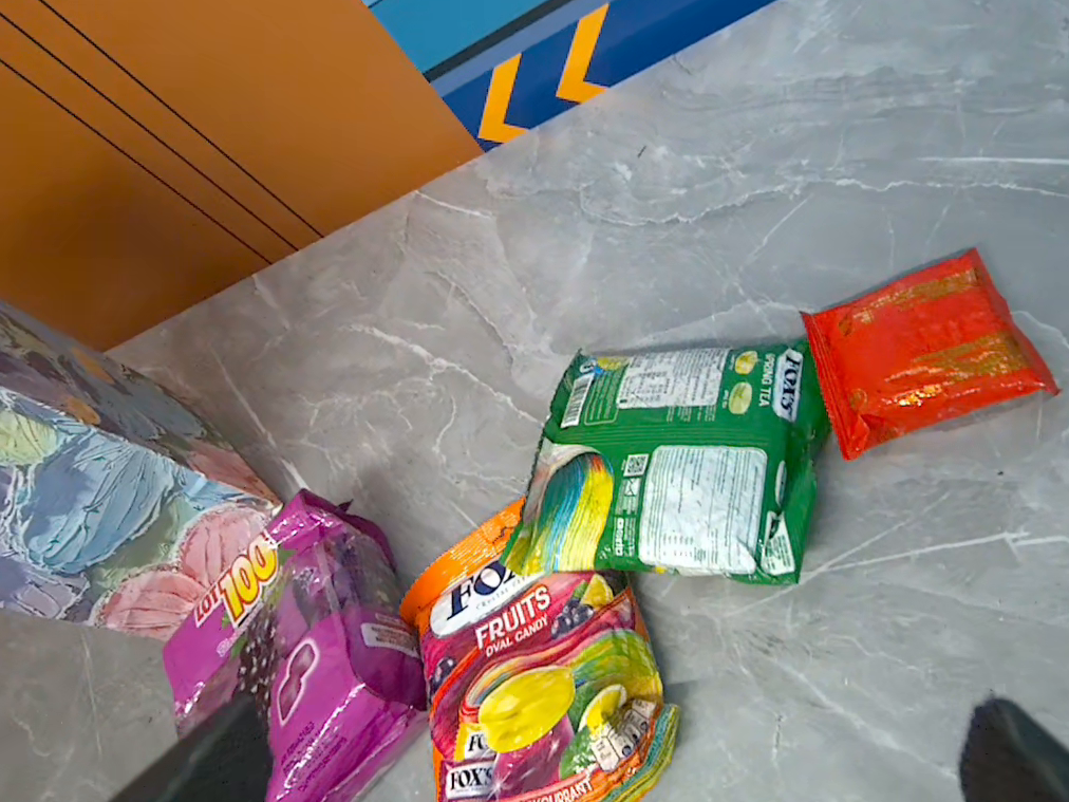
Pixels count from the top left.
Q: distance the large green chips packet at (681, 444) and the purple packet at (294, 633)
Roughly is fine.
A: 24 cm.
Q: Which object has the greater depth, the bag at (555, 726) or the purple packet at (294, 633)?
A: The purple packet.
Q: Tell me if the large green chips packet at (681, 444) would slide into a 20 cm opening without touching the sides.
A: Yes.
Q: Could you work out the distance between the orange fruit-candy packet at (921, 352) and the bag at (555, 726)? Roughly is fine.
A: 24 cm.
